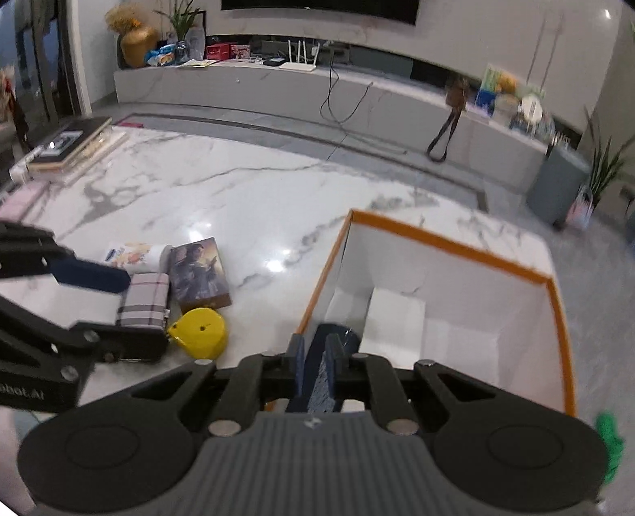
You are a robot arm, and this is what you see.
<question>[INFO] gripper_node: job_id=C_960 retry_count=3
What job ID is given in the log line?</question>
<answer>C_960</answer>
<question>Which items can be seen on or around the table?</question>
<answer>An open box, a small yellow object, a plaid item, a dark picture-covered box, a stack of books and some plants.</answer>
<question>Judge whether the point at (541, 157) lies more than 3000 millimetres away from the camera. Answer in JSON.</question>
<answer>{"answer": false}</answer>
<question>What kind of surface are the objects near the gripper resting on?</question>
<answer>They are resting on a glossy white tabletop with grey marble-like veins.</answer>
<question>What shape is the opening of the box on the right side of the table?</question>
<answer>The opening of the box is roughly rectangular.</answer>
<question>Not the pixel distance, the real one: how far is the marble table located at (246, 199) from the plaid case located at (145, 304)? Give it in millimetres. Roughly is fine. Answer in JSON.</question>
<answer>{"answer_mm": 230}</answer>
